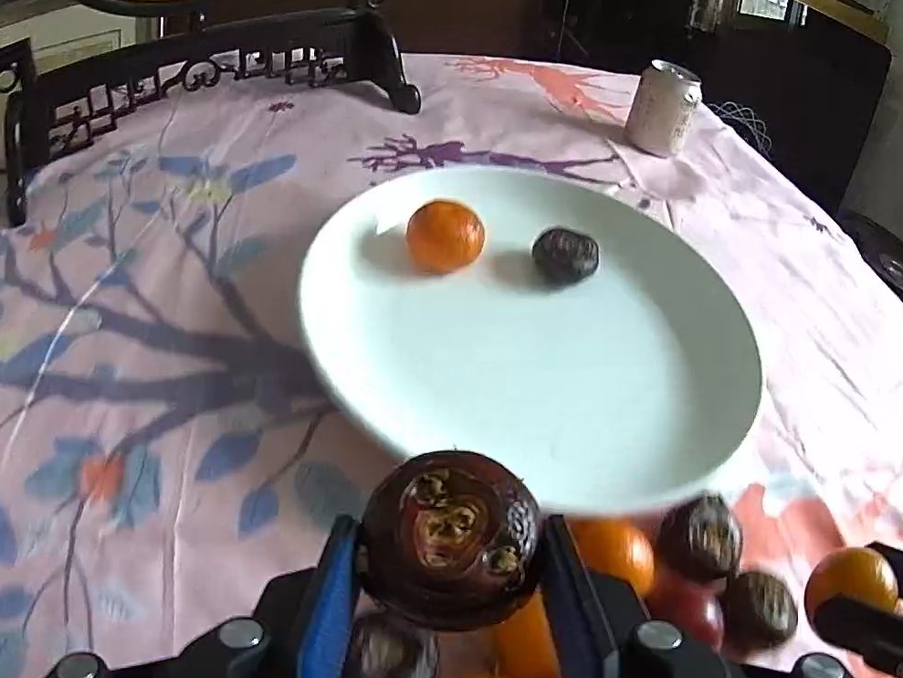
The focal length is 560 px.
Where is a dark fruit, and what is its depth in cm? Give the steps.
Pixel: (449, 529)
Opposite edges: (359, 533), (537, 546)
Apparent size = sqrt((537 - 359)^2 + (546 - 533)^2) = 178 px
Actual size ≈ 3.7 cm
Depth = focal length * actual size / apparent size = 560 * 3.7 / 178 = 11.6 cm
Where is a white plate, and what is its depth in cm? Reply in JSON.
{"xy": [612, 388], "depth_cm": 28.5}
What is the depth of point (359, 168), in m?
0.396
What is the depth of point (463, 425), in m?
0.256
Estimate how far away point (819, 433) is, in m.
0.288
